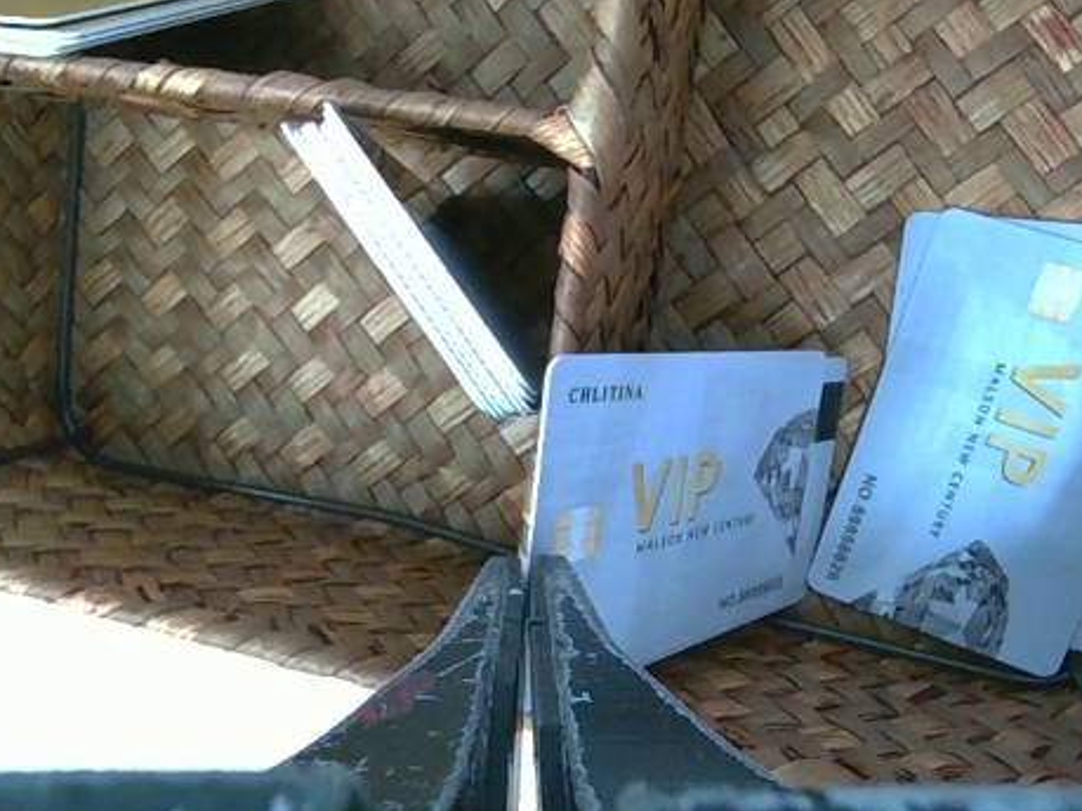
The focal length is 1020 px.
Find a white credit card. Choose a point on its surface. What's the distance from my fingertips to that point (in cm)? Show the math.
Where the fingertips would meet: pixel (529, 574), depth: about 14.9 cm
White credit card: pixel (1052, 326), depth: about 20.7 cm
Forward = object depth - fingertip depth = 20.7 - 14.9 = 5.8 cm
Right of the fingertips: about 10.5 cm
Down from the fingertips: about -4.2 cm
Distance = sqrt(forward^2 + right^2 + down^2) = sqrt(5.8^2 + 10.5^2 + (-4.2)^2) = 12.7 cm
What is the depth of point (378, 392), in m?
0.249
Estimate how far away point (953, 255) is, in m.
0.210
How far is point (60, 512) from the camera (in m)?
0.233
